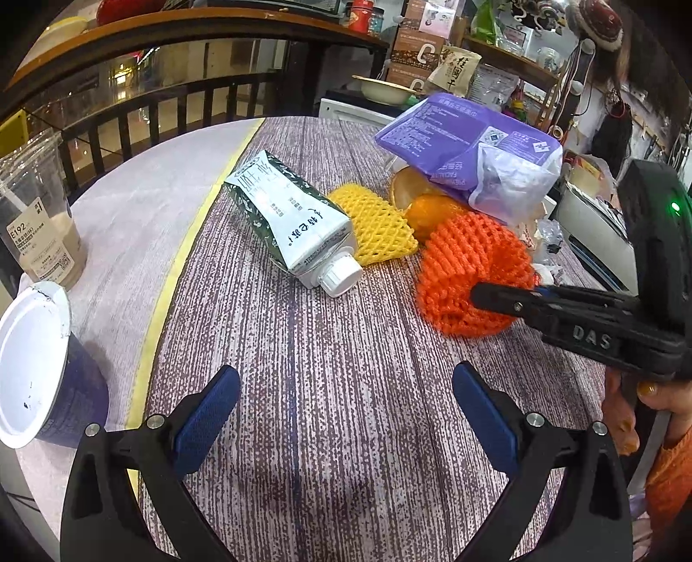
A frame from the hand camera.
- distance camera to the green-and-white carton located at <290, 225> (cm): 15
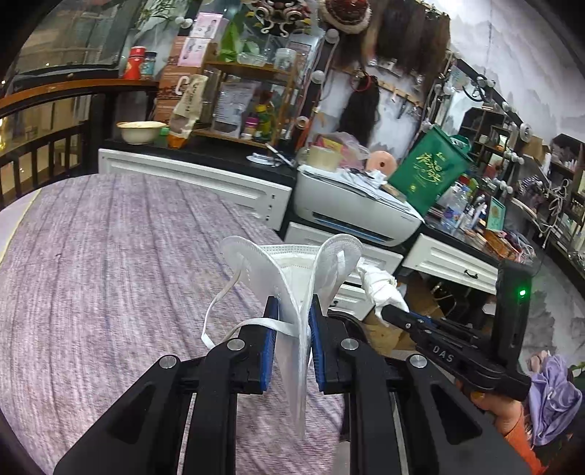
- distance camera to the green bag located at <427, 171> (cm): 68
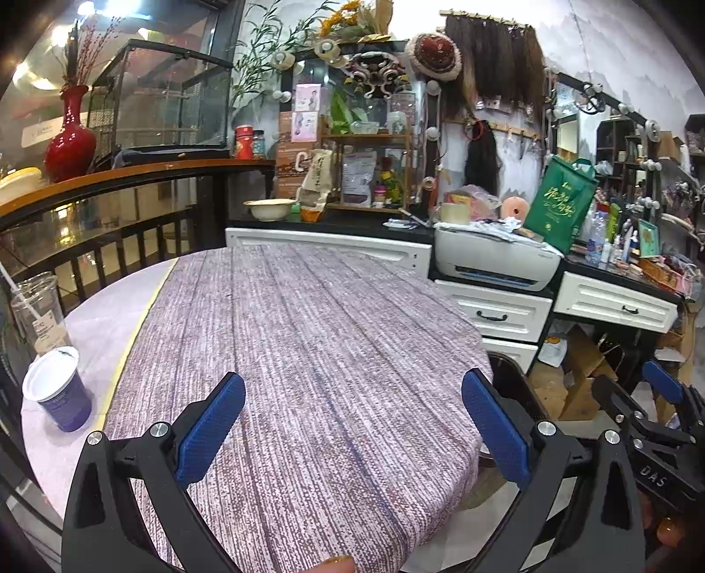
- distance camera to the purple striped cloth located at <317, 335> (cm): 35
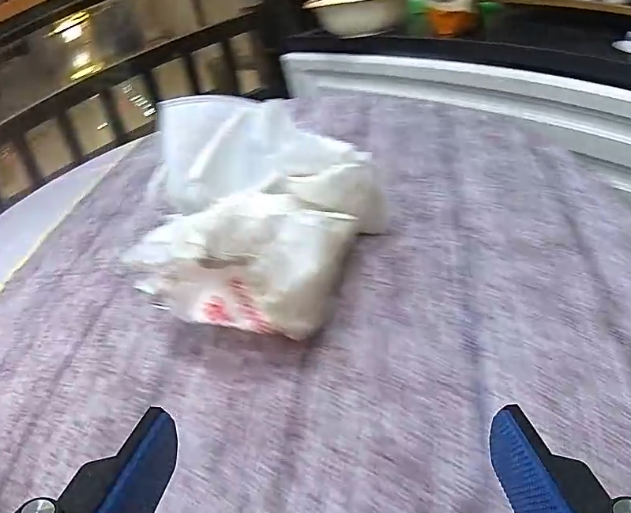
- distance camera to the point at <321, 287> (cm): 23
